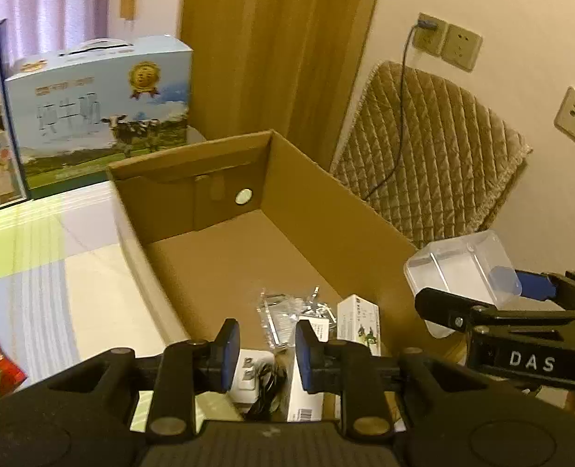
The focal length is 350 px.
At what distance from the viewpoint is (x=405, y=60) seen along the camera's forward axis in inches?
29.24

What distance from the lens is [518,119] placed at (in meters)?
0.572

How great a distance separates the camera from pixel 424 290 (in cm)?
19.1

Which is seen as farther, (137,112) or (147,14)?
(147,14)

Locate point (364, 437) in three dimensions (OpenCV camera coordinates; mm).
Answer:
(15, 39, 57)

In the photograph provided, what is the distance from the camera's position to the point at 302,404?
23.5 cm

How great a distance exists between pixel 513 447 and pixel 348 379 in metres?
0.044

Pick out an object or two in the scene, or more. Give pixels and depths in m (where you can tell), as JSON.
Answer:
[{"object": "dark cord", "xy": [267, 395]}, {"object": "red packet", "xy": [1, 359], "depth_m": 0.243}, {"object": "checked bench", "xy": [40, 261], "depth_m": 0.361}]

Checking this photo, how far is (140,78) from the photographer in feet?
1.397

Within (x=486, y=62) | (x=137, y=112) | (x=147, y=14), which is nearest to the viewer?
(x=137, y=112)

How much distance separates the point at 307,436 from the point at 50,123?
1.656ft

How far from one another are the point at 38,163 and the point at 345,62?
744 mm

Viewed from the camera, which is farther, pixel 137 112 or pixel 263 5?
pixel 263 5

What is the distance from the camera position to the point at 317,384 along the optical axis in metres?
0.095

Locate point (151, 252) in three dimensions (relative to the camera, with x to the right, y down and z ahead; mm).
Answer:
(-170, 23, 411)

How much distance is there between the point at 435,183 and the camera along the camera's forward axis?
2.330 ft

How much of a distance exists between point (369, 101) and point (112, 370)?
2.746 ft

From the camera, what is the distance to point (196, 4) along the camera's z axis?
1.691 ft
